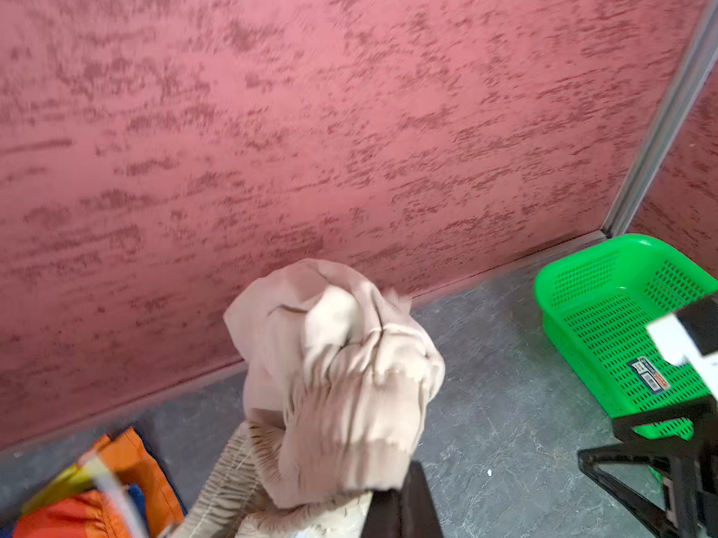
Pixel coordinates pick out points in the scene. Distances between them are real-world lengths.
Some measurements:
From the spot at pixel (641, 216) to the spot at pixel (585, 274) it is 10 inches.
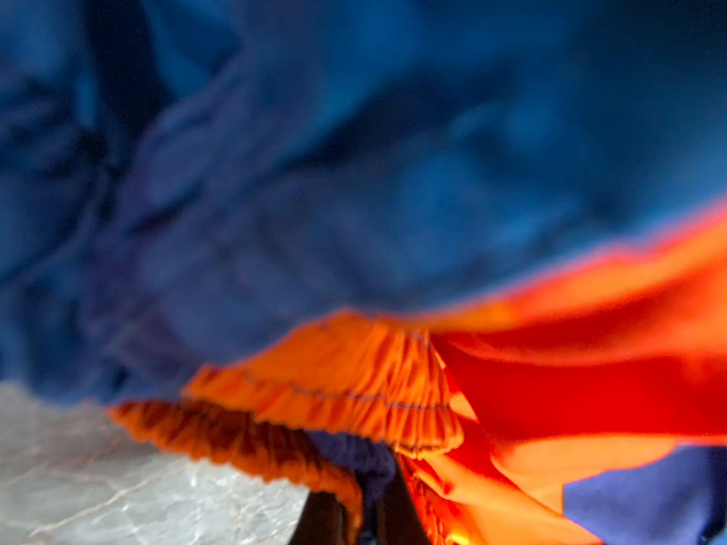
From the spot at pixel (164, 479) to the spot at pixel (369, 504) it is 2 inches.
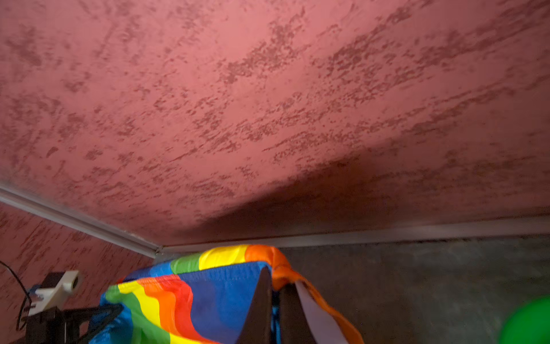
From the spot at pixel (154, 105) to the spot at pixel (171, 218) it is 13 inches.
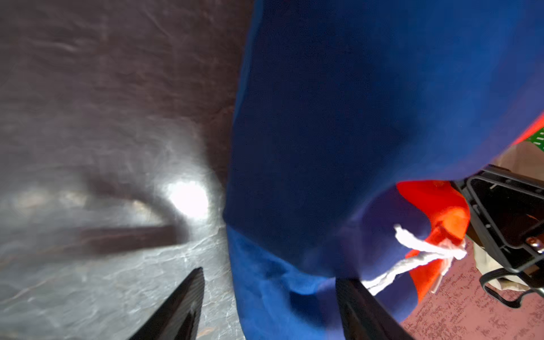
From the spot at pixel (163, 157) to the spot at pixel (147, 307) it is 3 inches.
